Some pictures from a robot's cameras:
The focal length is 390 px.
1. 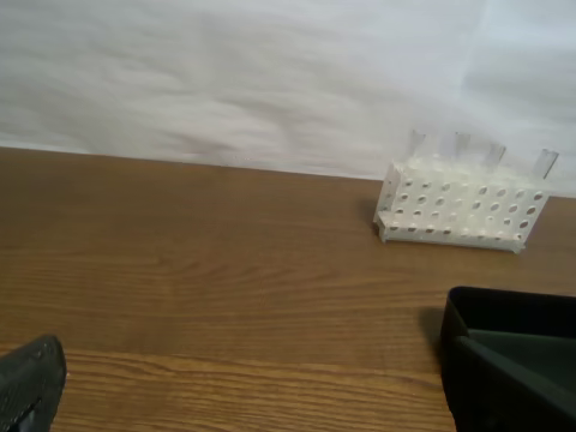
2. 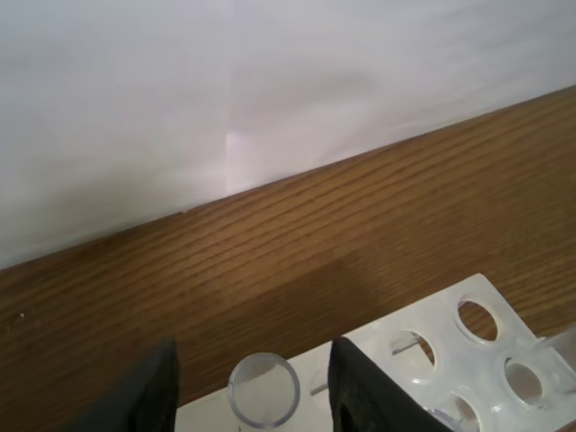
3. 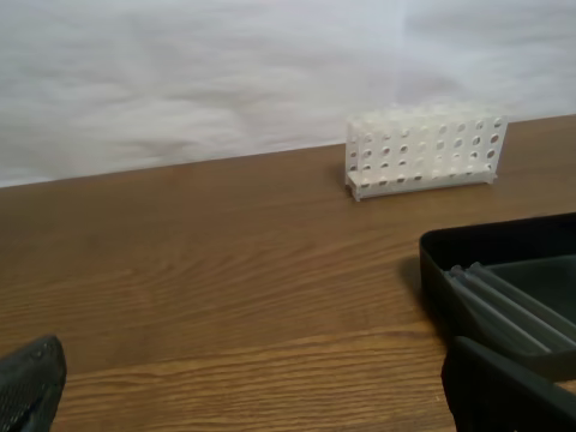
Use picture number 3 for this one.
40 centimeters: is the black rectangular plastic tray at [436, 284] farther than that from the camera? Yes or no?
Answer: no
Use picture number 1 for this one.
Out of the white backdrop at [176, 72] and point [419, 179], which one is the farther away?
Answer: It's the white backdrop at [176, 72].
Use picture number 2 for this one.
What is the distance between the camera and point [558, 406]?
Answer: About 13.5 centimeters.
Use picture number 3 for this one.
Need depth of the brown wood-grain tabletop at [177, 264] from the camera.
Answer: It's roughly 39.4 centimeters from the lens.
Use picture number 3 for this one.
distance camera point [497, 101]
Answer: Roughly 66.2 centimeters from the viewpoint.
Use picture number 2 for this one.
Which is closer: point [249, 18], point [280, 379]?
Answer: Point [280, 379] sits closer.
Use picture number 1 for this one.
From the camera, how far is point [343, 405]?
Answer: About 28.2 centimeters.
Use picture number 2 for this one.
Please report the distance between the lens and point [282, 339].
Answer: Close to 23.0 centimeters.
